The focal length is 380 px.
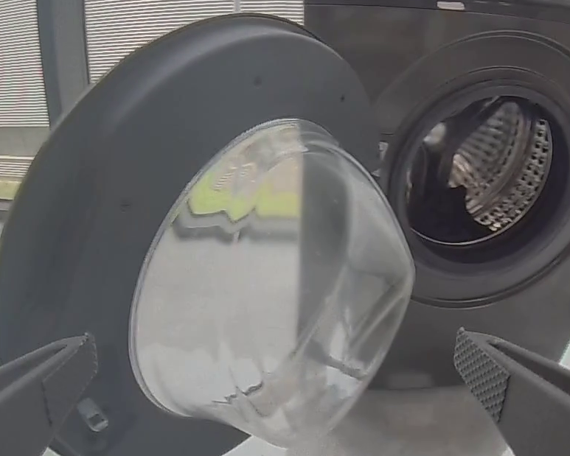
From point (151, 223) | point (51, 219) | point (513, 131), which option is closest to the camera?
point (51, 219)

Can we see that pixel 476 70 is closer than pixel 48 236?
No

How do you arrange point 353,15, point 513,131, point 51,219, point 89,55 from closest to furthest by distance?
point 51,219
point 353,15
point 513,131
point 89,55

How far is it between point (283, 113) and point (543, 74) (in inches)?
16.67

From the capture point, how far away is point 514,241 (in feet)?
2.08

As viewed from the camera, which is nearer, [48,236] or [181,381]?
[48,236]

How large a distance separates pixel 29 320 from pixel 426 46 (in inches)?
19.97

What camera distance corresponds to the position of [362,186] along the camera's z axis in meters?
0.36

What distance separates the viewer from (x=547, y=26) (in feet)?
1.37

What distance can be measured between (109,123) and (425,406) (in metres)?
0.80

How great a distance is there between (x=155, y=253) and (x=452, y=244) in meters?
0.59

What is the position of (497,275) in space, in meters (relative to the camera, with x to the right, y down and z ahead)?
(0.367, 0.093, 0.630)

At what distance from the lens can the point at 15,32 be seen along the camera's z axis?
99.7 cm

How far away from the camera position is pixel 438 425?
2.319 ft

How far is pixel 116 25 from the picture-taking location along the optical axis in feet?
3.34

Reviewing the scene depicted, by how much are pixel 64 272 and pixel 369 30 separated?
43.3cm

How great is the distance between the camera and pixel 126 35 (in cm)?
103.4

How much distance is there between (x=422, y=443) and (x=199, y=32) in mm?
771

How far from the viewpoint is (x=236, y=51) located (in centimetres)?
23.8

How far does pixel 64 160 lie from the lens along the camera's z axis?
0.615ft

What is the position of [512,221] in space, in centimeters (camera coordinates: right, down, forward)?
(42.8, 0.1, 67.2)

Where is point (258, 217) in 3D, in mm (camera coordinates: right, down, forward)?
(-19, -7, 275)
